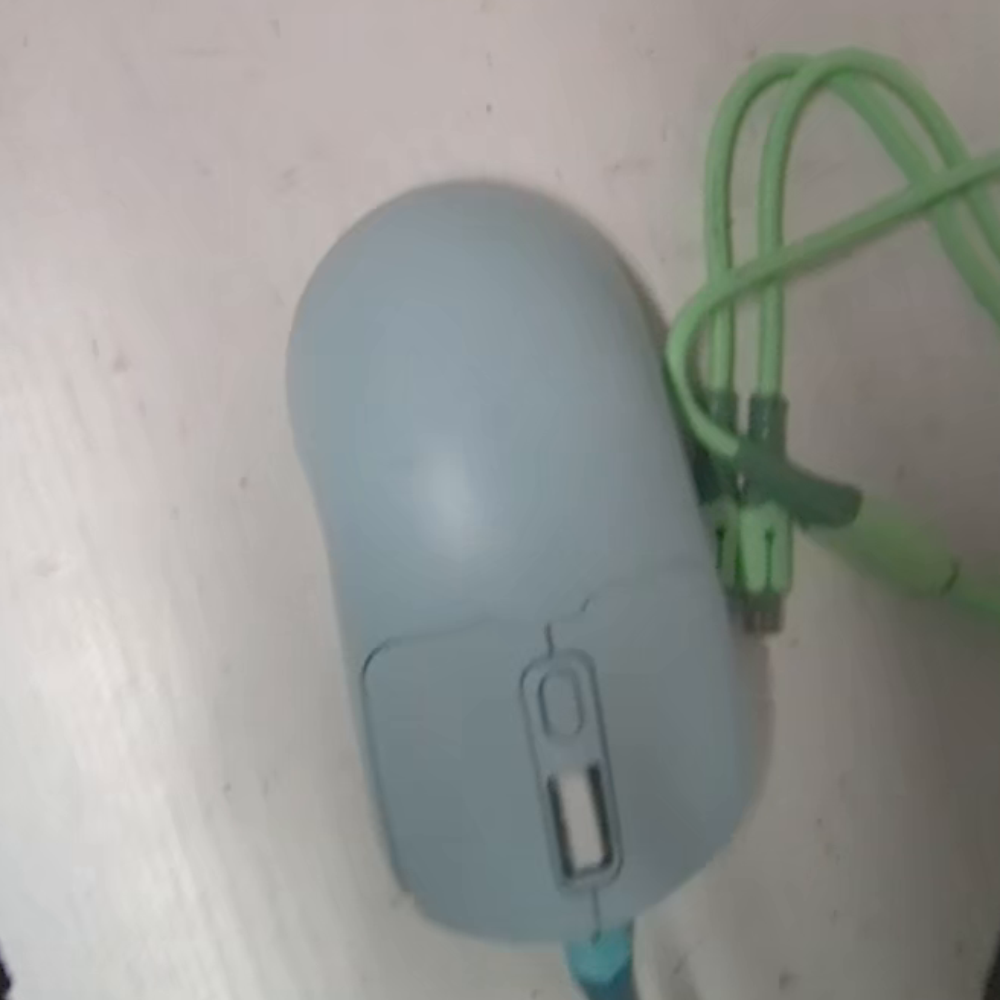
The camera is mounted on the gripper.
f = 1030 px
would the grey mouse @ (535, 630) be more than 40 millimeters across Yep.
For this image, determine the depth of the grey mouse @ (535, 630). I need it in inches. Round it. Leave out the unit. 6
